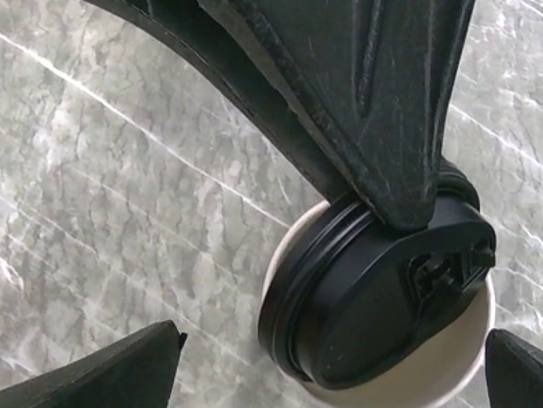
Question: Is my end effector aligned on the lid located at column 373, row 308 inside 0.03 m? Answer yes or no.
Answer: Yes

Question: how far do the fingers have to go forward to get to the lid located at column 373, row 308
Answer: 0.014 m.

